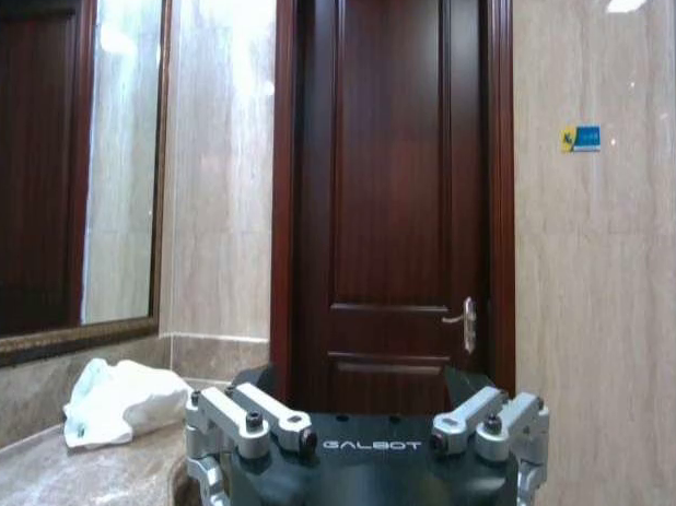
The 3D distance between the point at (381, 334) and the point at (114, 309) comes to 99 centimeters.
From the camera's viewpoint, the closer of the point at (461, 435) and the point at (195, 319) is the point at (461, 435).
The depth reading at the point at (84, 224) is 137 centimeters.
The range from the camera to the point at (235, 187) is 132 centimeters.
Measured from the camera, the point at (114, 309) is 134 centimeters away.
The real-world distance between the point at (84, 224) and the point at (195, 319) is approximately 52 centimeters.
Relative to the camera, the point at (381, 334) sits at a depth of 132 centimeters.
